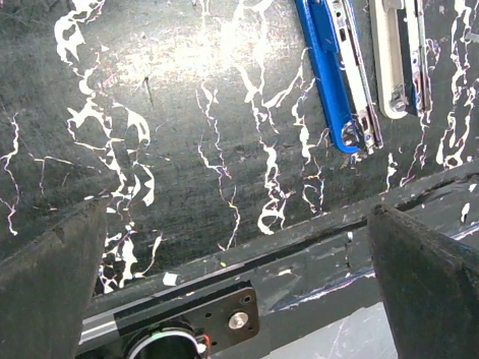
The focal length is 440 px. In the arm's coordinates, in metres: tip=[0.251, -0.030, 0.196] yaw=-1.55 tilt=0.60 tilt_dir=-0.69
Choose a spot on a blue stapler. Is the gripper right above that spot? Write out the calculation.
Blue stapler: at (326, 15)
Going straight down, the gripper lands at: (129, 82)
Gap right in the picture ≈ 0.136 m
Gap up in the picture ≈ 0.040 m
Picture right, in the arm's axes = (cos(yaw), sin(yaw)) = (cos(-1.55), sin(-1.55)) = (0.021, -1.000)
Picture up, in the arm's axes = (-sin(yaw), cos(yaw)) = (1.000, 0.021)
Move = gap right * picture right + gap up * picture up = 0.136 * (0.021, -1.000) + 0.040 * (1.000, 0.021) = (0.043, -0.135) m
New position = tip + move = (0.251, -0.030) + (0.043, -0.135) = (0.294, -0.165) m
Distance to move = sqrt(0.043^2 + (-0.135)^2) = 0.142 m
Lined up (within 0.02 m)? 0.142 >= 0.02, so no
